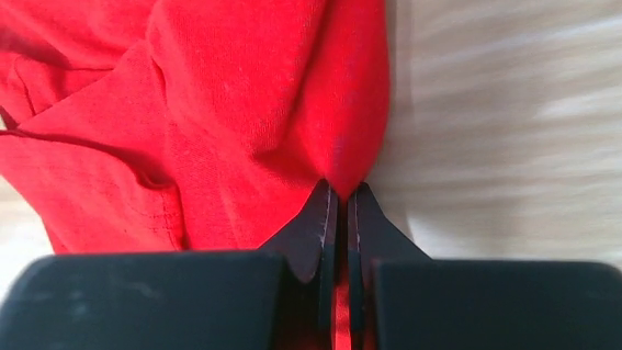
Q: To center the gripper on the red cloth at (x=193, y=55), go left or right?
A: Left!
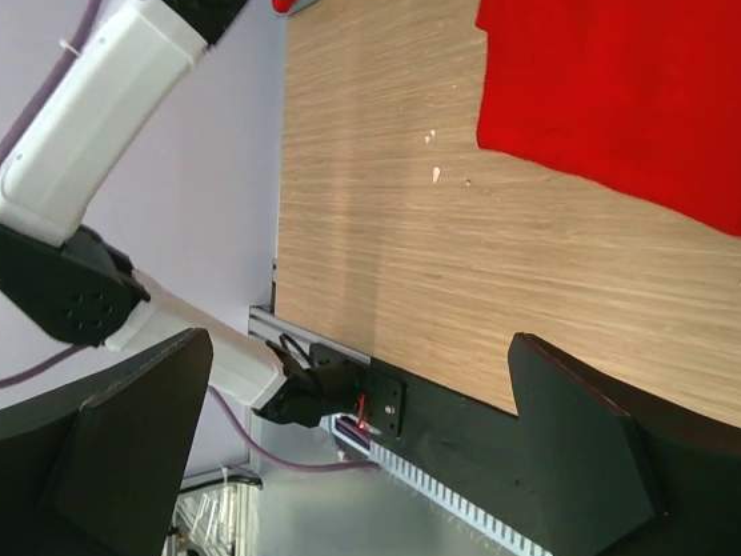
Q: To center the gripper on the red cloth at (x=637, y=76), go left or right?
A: Right!
